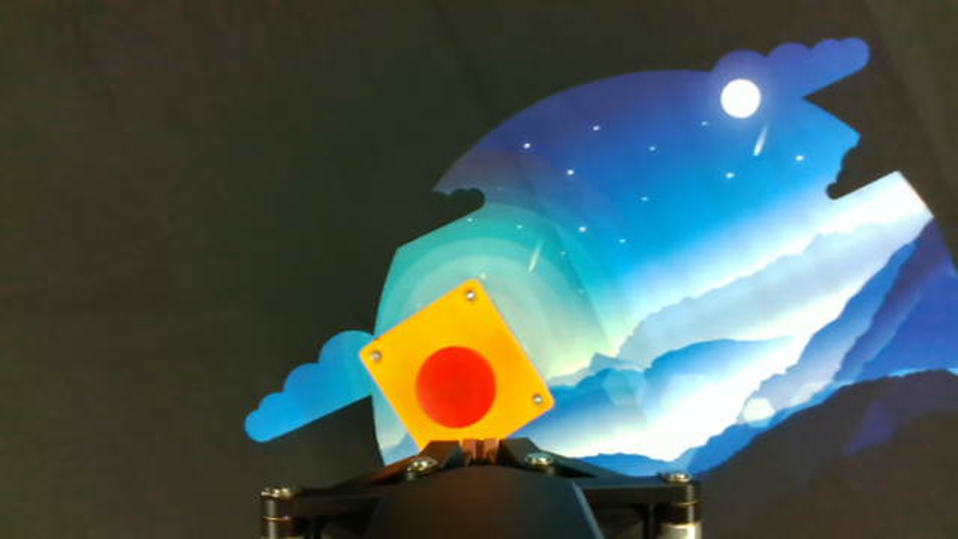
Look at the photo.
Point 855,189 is 0.0 cm above the table.
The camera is 39.7 cm above the table.
